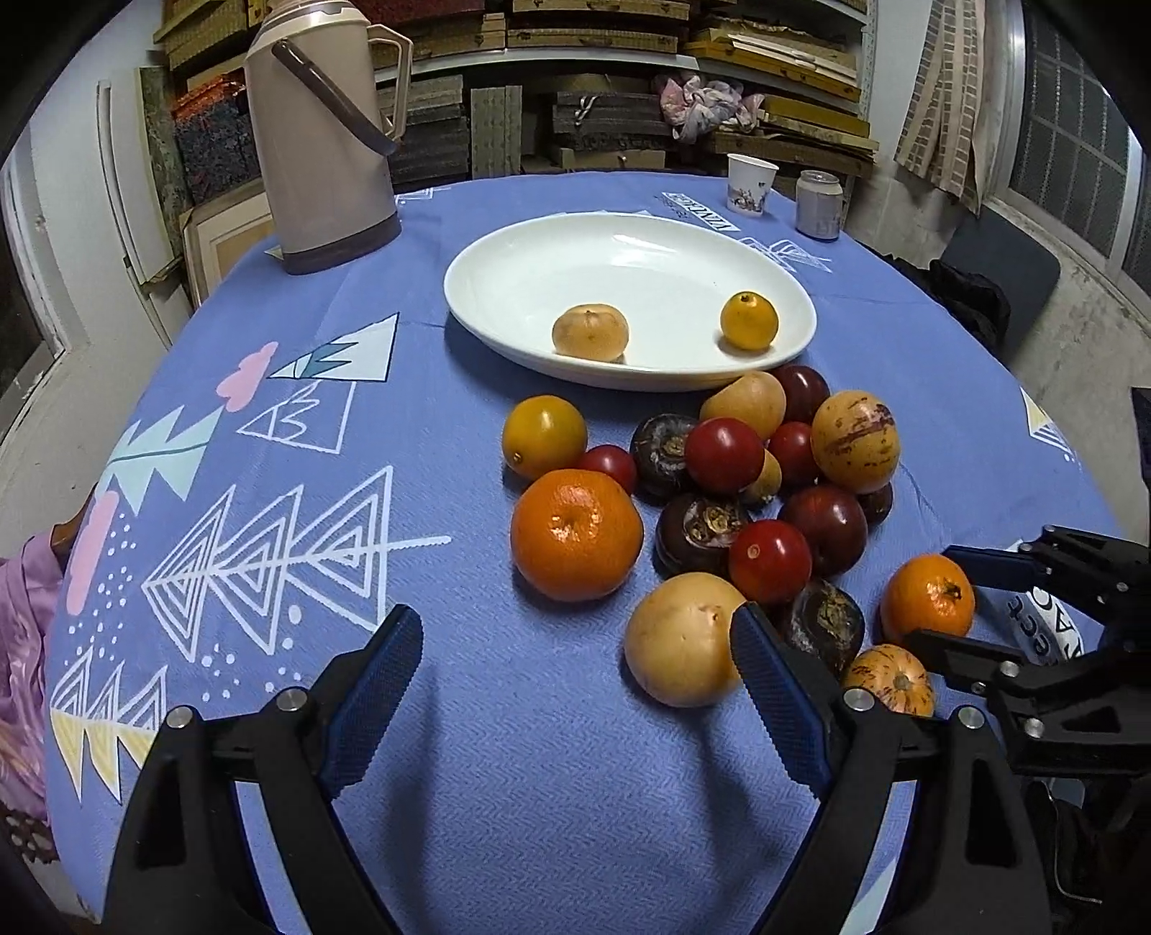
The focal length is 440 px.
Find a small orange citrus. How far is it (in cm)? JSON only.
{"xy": [577, 531], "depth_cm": 14.4}
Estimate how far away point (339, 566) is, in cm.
17.3
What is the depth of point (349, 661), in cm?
8.4
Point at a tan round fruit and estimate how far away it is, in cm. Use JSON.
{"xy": [857, 449], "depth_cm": 14.7}
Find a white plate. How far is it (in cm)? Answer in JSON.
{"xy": [669, 274], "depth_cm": 33.3}
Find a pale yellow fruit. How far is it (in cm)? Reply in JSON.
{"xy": [589, 332], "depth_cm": 22.1}
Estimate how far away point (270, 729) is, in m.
0.058
